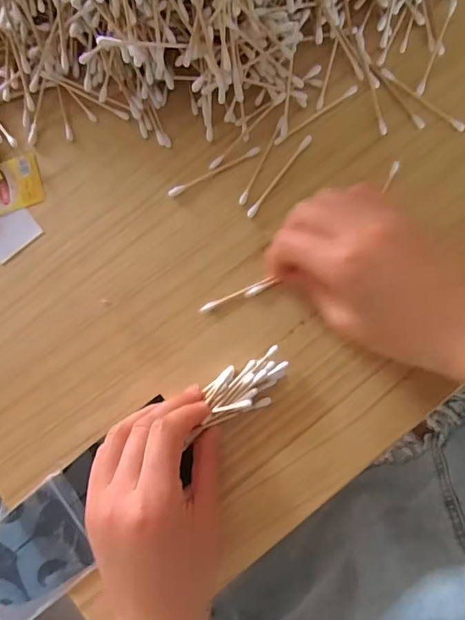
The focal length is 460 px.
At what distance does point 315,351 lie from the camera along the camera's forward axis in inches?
12.28

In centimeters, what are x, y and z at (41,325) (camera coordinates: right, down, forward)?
(-13.7, 1.1, 32.7)

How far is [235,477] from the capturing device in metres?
0.305

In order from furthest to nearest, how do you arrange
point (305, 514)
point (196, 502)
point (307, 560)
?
point (307, 560)
point (305, 514)
point (196, 502)

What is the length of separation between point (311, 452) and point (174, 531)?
0.110 meters

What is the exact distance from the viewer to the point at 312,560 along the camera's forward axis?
0.392 metres

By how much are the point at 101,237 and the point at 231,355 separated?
127 millimetres

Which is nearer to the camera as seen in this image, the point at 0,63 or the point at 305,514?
the point at 305,514

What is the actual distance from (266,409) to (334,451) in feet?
0.173

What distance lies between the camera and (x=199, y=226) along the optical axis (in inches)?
12.90

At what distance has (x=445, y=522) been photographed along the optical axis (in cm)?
37.3

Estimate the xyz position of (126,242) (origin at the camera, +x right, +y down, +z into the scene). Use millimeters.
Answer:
(-76, -49, 330)

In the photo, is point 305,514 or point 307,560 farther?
point 307,560

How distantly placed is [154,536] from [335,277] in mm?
163

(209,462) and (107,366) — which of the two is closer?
(209,462)

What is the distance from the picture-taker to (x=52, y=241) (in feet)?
1.096

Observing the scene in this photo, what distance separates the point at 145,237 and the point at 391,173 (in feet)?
0.588

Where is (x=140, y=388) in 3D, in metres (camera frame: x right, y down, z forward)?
(-0.064, 0.054, 0.318)

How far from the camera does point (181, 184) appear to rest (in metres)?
0.329

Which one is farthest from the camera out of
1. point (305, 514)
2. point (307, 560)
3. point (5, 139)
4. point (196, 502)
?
point (307, 560)

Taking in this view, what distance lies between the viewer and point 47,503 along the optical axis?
0.314m

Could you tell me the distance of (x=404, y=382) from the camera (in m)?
0.305

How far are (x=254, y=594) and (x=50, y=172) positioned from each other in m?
0.356
